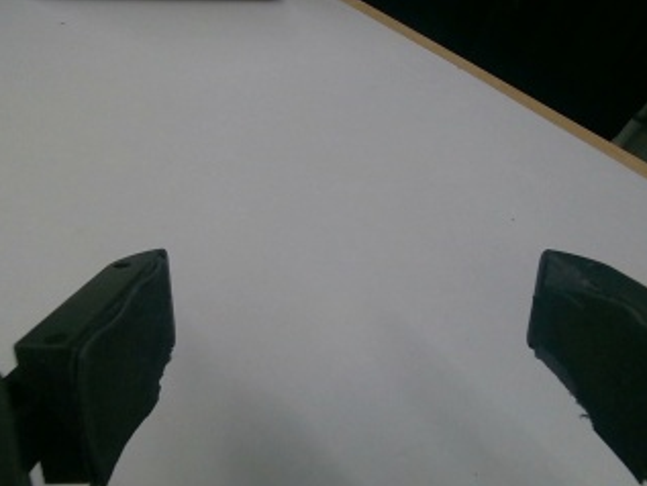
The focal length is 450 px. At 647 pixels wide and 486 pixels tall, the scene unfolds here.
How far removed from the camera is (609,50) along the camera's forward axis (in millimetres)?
1340

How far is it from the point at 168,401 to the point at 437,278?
0.394 feet

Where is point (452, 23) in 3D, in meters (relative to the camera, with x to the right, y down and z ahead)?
(0.404, -0.691, 1.398)

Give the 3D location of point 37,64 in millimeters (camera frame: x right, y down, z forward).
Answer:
(-154, -96, 233)

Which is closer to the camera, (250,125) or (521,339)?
(521,339)

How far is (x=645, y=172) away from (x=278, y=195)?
0.365 m

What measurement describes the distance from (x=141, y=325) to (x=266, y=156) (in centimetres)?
15.9

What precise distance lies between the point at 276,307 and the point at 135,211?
0.070m

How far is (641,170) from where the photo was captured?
15.70 inches

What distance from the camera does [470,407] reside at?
152 mm

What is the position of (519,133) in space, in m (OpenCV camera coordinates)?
(0.147, -0.082, 0.336)

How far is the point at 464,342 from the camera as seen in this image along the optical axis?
17.3 centimetres

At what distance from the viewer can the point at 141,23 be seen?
30.4cm

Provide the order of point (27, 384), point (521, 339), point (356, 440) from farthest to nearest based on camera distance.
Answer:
1. point (521, 339)
2. point (356, 440)
3. point (27, 384)

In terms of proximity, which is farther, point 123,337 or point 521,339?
point 521,339

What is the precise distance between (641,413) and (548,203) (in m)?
0.224

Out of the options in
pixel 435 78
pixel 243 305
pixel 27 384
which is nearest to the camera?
pixel 27 384

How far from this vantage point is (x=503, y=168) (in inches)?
11.27

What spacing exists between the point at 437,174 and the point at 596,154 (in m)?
0.173

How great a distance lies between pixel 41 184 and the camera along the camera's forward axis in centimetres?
17.3

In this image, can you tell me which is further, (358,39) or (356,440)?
(358,39)

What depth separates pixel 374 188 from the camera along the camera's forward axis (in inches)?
9.12

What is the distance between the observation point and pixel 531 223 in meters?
0.248
